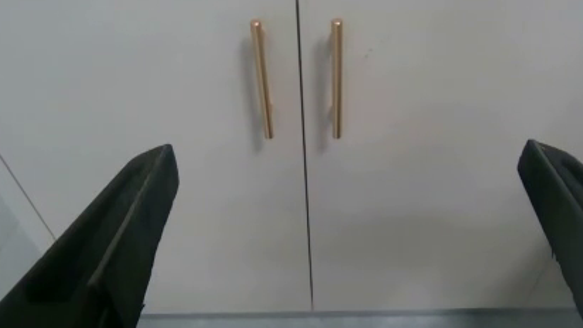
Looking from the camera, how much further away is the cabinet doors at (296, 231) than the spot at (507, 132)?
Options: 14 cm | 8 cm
14 cm
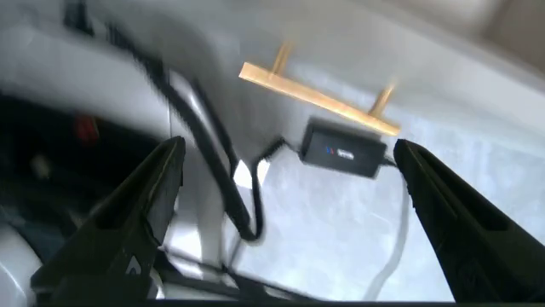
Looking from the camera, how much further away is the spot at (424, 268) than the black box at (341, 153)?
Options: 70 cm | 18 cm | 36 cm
18 cm
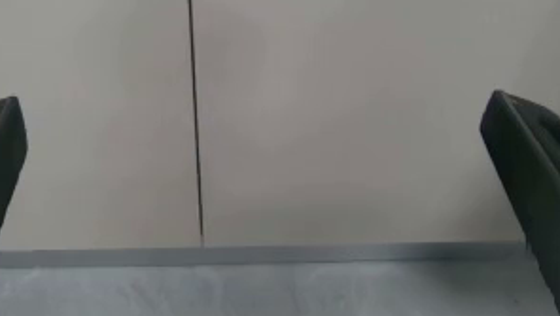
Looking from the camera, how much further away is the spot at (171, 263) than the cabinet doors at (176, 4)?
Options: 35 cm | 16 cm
35 cm
